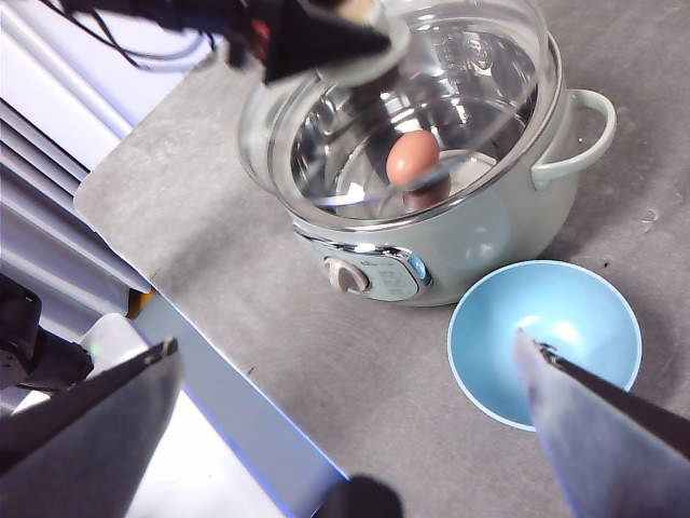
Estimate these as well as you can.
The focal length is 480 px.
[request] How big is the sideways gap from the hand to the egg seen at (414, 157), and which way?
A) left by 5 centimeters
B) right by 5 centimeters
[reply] B)
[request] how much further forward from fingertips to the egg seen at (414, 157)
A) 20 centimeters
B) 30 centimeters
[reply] B)
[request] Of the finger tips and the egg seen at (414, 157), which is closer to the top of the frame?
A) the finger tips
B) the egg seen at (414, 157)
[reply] B)
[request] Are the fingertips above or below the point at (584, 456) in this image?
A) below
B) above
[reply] B)
